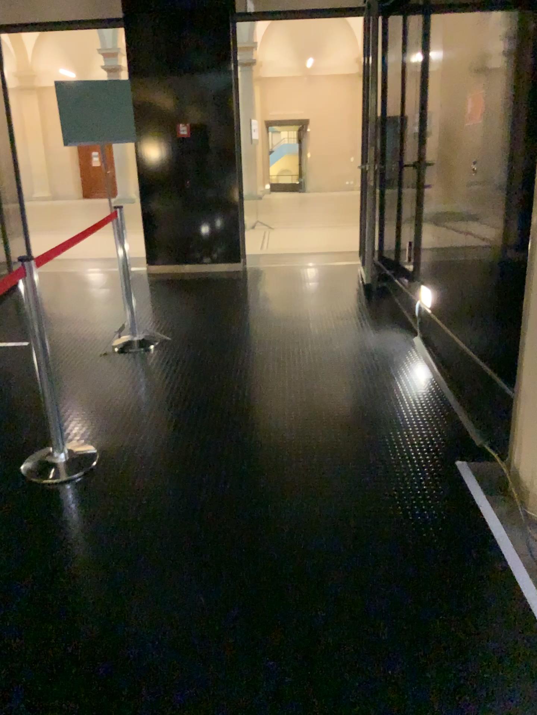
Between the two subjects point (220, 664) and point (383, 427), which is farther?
point (383, 427)

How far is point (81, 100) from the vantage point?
3959mm

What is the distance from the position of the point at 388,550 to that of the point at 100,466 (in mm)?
1446

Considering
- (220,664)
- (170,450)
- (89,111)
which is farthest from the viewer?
(89,111)

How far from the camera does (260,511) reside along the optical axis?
2.53 m

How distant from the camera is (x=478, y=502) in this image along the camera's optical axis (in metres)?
2.44

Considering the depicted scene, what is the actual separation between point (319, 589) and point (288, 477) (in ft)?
2.36

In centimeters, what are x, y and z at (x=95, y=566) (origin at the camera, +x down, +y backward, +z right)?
(81, -223, -64)

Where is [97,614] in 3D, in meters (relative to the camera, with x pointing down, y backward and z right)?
(0.89, -2.02, -0.57)

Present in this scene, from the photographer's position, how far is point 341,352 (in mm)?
4270

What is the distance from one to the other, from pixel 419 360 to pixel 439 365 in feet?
0.62

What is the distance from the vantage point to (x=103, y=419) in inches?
133

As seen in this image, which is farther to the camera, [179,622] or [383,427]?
[383,427]

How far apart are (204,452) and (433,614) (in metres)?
1.38

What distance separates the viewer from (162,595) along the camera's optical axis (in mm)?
2078

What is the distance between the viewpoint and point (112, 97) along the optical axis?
4.00 metres

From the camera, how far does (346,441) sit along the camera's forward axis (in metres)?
3.05

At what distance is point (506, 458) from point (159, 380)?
2193 millimetres

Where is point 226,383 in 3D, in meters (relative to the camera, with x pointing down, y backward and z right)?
(0.21, -3.83, -0.26)

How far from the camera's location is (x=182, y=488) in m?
2.70

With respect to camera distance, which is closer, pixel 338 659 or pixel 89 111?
pixel 338 659

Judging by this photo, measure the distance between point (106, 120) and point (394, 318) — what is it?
104 inches

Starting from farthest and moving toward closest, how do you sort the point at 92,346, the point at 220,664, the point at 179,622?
1. the point at 92,346
2. the point at 179,622
3. the point at 220,664
